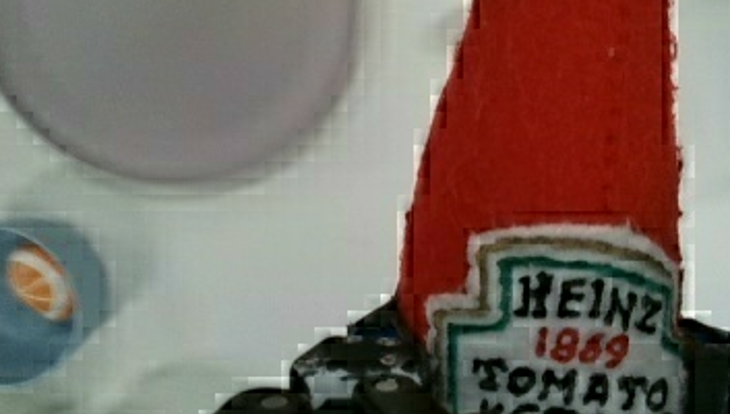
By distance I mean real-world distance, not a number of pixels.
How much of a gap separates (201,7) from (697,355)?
339 millimetres

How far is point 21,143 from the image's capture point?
423 millimetres

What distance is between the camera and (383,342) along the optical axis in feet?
0.421

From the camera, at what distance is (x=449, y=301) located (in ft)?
0.409

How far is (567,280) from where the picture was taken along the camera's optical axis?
0.390 ft

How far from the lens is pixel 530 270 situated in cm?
12.0

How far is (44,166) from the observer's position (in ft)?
1.393

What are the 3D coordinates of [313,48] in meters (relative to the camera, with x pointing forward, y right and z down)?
(0.388, -0.031, -0.096)

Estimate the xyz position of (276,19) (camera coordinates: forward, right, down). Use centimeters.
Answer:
(38.3, -5.3, -11.1)

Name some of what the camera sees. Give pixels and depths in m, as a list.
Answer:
- small blue bowl [23, 301]: 0.417 m

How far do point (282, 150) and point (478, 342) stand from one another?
303 mm

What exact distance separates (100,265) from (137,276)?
2.5cm

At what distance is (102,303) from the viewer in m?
0.415

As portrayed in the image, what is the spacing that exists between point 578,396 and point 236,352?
1.059 feet

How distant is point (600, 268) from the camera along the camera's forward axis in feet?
0.389

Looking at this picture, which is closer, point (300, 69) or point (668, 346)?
point (668, 346)

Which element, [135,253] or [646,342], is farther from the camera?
[135,253]
